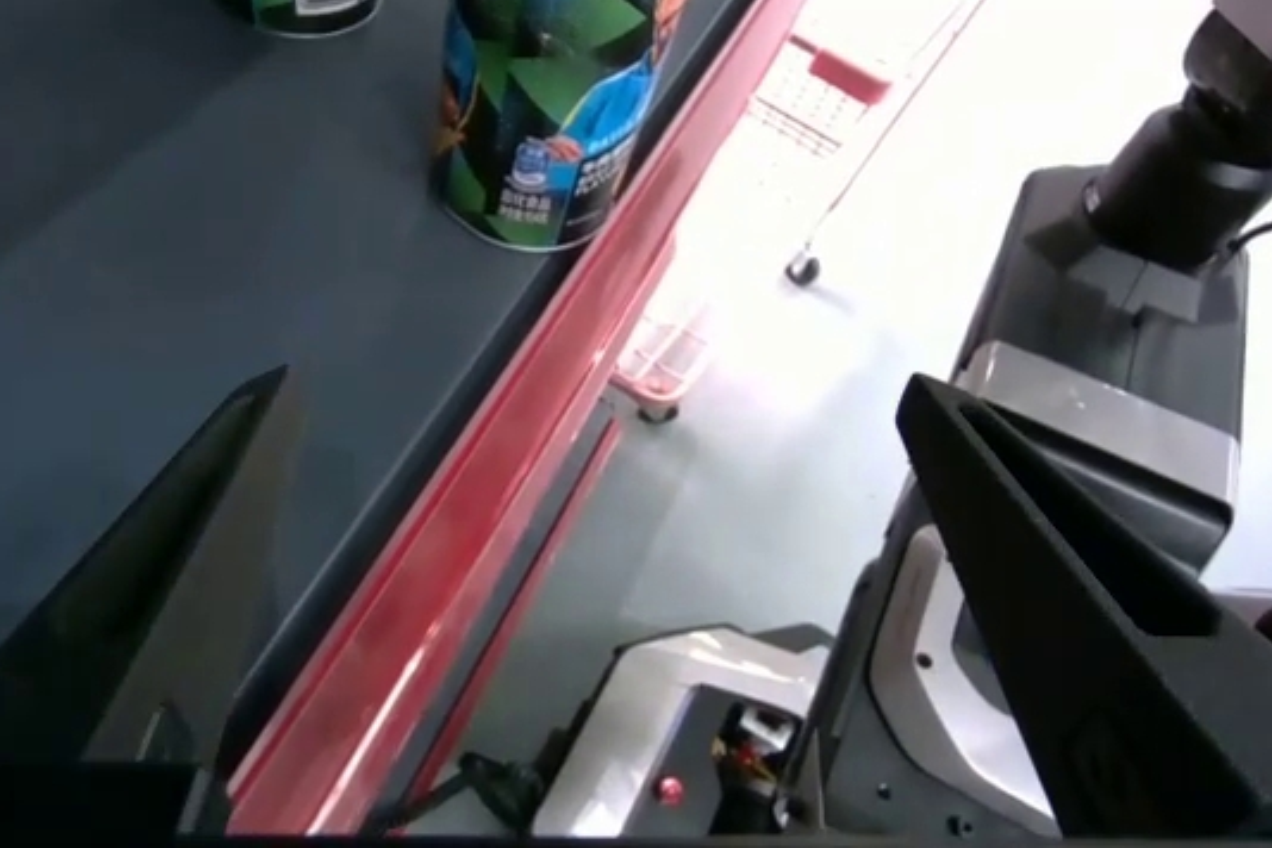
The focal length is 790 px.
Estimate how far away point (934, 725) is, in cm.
35.6
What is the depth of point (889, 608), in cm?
39.2
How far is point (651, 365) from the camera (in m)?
1.431
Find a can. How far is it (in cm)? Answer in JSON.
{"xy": [551, 51], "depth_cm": 21.6}
